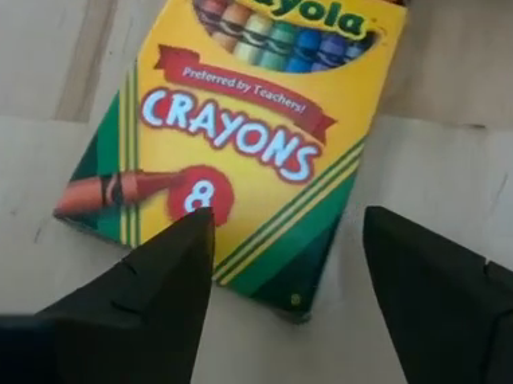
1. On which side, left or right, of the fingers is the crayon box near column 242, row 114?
left
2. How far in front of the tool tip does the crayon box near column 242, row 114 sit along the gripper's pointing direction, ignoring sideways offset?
0.02 meters
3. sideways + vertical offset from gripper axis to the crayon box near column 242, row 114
left 0.01 meters, up 0.02 meters
